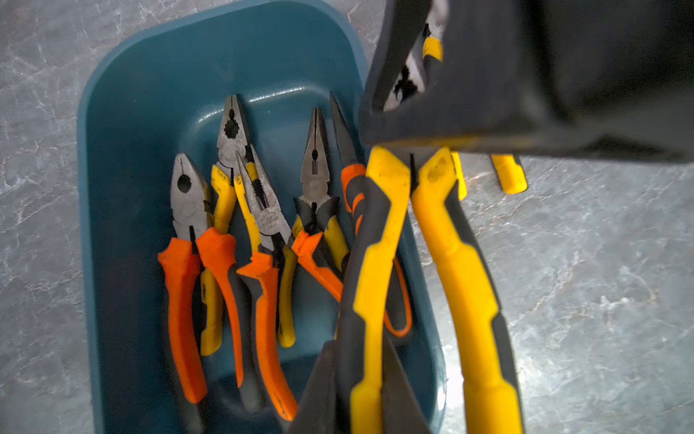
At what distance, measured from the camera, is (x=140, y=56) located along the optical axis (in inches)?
5.89

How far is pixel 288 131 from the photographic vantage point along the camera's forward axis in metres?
0.195

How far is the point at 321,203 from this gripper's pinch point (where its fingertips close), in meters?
0.101

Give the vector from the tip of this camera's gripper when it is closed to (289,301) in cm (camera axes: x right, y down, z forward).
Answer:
(-4.3, 0.8, 7.7)

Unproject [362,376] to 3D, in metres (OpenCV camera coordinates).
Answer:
(0.003, 0.038, 0.061)

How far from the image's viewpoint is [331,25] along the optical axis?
139 mm

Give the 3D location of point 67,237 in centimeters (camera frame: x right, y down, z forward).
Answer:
(-23.5, 1.8, 20.2)

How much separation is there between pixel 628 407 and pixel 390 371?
20.5 centimetres

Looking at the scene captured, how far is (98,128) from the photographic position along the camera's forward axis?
143mm

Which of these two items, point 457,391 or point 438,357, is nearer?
point 438,357

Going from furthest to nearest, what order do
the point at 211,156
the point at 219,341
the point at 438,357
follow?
1. the point at 211,156
2. the point at 219,341
3. the point at 438,357

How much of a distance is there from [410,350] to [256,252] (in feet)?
0.343

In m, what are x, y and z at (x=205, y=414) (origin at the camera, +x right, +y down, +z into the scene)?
(-0.086, 0.111, 0.144)

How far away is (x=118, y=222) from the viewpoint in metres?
0.144

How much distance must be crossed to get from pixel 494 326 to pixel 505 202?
14.8 centimetres

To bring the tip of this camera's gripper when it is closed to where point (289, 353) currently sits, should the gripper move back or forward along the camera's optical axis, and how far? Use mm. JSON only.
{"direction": "forward", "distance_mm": 79}

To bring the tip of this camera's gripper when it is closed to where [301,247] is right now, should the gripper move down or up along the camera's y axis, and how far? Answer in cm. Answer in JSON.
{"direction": "up", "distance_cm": 3.0}

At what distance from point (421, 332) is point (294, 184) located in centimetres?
13.0

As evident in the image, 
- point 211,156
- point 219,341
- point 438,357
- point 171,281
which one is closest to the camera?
point 438,357

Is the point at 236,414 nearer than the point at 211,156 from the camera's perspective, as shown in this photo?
Yes

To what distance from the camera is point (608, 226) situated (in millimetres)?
176

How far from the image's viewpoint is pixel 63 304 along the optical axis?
0.195 m

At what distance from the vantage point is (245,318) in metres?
0.150

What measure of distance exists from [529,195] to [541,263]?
0.154 ft

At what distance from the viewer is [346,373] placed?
62 mm

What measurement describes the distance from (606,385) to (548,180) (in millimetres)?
134

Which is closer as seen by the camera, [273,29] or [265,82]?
[273,29]
